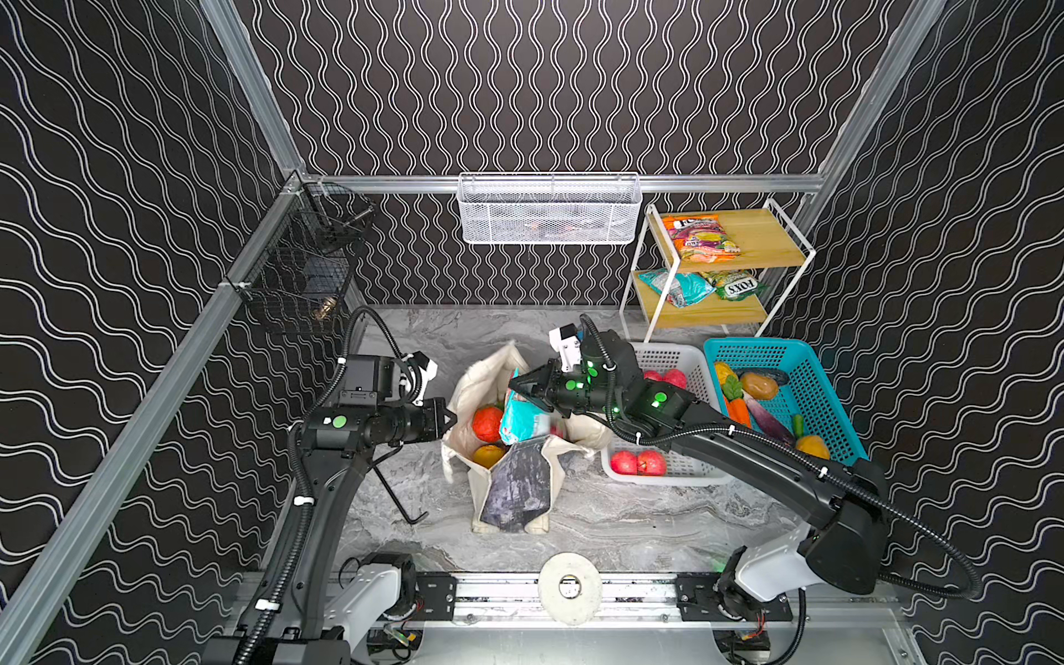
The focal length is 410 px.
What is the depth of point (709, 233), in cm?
85.4
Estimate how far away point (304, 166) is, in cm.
92.8
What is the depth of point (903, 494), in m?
0.741
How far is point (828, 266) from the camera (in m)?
0.953
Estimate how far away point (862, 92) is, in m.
0.816
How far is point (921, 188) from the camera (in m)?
0.716
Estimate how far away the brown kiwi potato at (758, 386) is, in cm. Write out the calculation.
Endpoints: (740, 375), (776, 396)
Physical size ≈ 9.6 cm
Size in the image = √((776 − 740)² + (396 − 375)²) = 42 px
Depth = focal length × physical size / size in the image = 410 × 9.6 / 42 = 93.7 cm
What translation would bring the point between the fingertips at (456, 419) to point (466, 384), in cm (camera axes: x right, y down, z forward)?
1.3, -6.1, 2.9
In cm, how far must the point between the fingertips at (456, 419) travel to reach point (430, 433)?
10.6
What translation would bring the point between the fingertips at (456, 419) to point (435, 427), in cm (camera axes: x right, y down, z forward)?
-1.3, -0.6, -10.9
